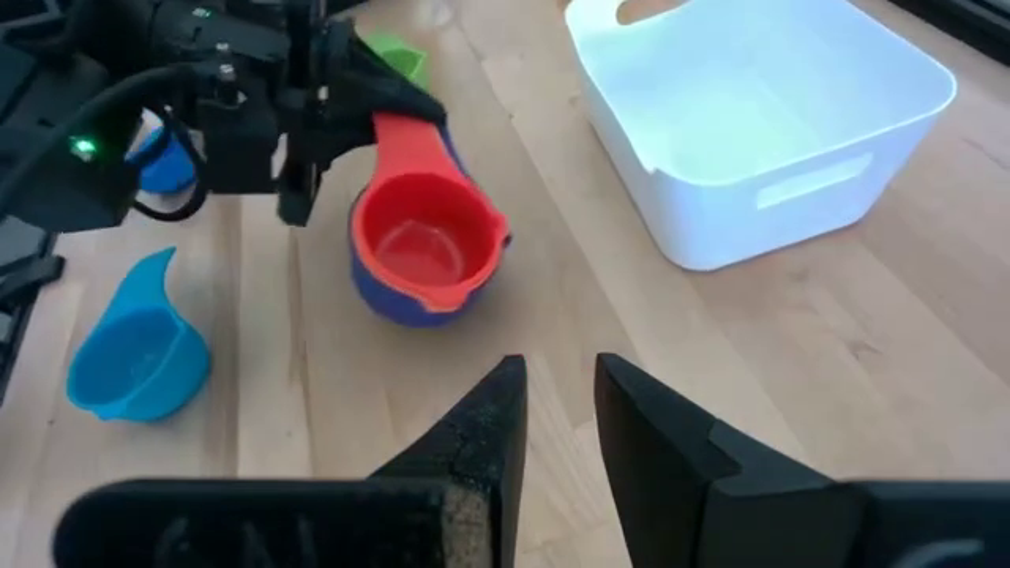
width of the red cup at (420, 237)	7.9 centimetres
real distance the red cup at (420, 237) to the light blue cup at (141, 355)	20.7 centimetres
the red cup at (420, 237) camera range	28.6 centimetres
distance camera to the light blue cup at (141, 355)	32.9 centimetres
